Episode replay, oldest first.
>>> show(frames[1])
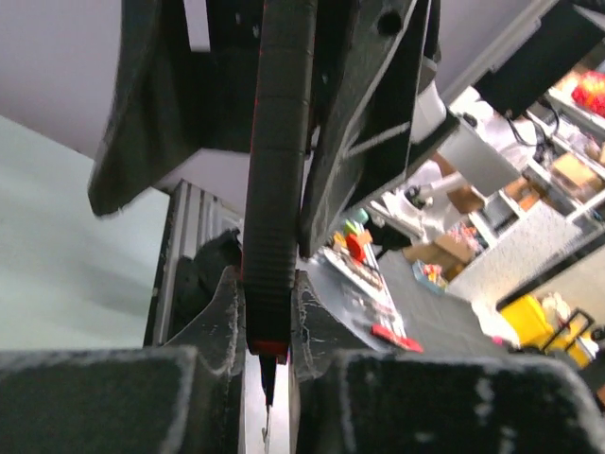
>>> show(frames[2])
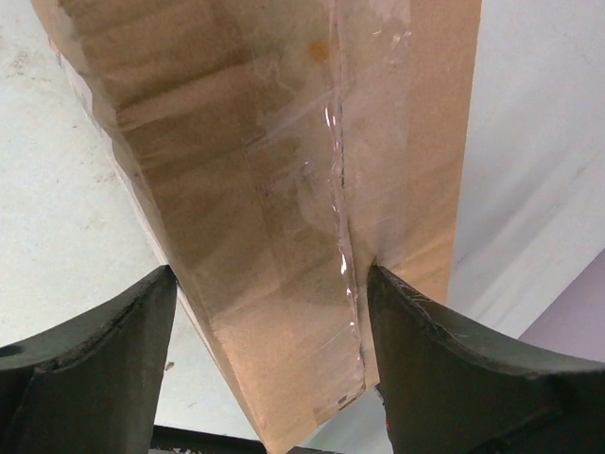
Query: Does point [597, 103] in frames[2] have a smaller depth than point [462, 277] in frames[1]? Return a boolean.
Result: True
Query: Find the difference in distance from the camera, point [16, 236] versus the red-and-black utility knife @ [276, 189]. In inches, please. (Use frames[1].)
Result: About 14.4 inches.
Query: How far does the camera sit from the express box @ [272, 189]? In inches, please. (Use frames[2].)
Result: About 3.9 inches.
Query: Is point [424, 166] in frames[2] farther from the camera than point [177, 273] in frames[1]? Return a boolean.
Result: False
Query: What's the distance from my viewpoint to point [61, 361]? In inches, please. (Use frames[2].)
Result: About 2.7 inches.
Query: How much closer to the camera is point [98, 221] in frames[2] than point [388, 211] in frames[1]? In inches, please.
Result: 47.9 inches.
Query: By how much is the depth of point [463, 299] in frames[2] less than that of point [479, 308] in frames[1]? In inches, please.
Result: 146.7 inches.
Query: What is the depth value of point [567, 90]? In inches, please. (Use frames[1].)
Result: About 165.3 inches.
